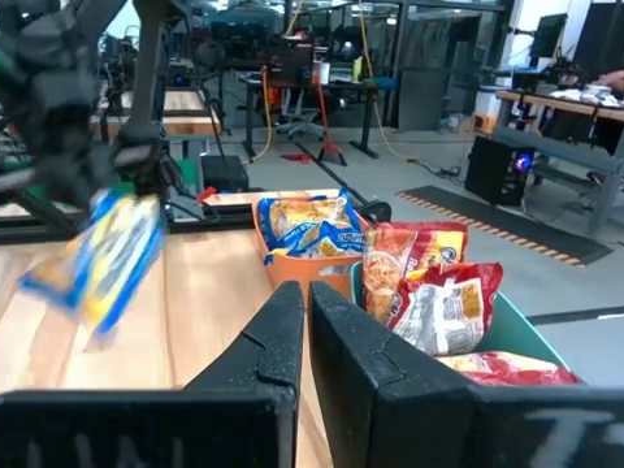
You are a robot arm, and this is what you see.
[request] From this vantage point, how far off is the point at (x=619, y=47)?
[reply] approx. 3.4 m
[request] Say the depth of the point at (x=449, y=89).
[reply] approx. 5.7 m
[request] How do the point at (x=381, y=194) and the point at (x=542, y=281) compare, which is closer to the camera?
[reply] the point at (x=542, y=281)
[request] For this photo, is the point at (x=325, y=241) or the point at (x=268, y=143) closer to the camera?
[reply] the point at (x=325, y=241)
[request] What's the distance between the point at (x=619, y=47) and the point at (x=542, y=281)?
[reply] approx. 2.2 m
